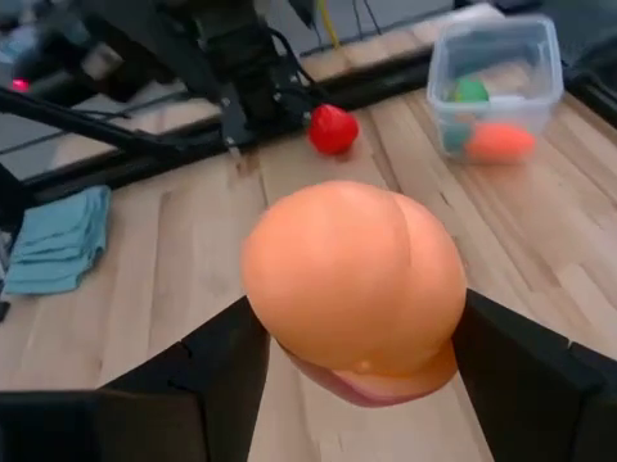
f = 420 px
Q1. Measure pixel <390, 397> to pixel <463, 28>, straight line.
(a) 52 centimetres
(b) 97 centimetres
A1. a

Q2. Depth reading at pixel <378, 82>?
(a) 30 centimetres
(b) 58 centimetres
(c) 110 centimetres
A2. b

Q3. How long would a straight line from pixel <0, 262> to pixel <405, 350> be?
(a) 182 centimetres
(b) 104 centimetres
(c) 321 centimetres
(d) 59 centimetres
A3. d

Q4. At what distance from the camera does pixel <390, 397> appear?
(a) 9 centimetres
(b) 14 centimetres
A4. a

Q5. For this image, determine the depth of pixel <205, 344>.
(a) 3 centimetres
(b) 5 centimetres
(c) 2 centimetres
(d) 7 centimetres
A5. d

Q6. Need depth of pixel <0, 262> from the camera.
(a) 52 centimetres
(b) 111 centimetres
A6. a

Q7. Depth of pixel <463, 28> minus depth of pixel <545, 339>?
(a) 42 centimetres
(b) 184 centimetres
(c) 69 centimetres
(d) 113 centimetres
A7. a

